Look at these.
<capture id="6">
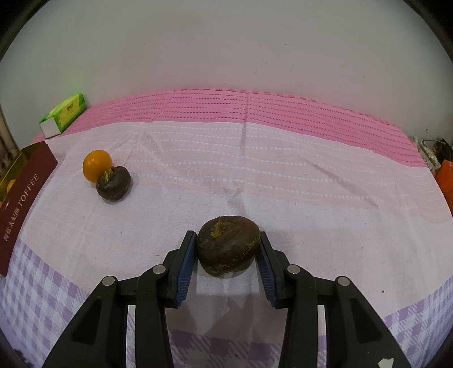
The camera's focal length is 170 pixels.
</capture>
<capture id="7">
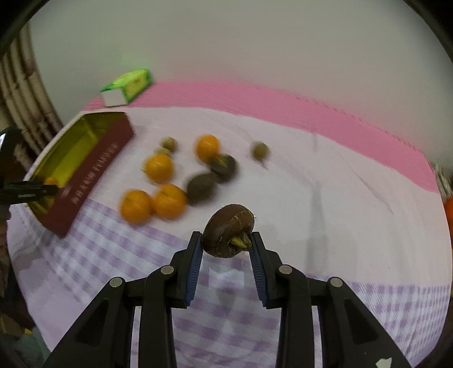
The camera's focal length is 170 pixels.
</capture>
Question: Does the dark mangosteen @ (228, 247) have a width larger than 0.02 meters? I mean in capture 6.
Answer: yes

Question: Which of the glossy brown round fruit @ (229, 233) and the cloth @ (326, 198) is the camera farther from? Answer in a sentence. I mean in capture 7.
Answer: Between the cloth @ (326, 198) and the glossy brown round fruit @ (229, 233), the one that lies farther from the camera is the cloth.

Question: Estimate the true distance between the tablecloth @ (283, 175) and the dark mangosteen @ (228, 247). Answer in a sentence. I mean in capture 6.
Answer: The tablecloth @ (283, 175) and the dark mangosteen @ (228, 247) sit about 0.104 meters from each other.

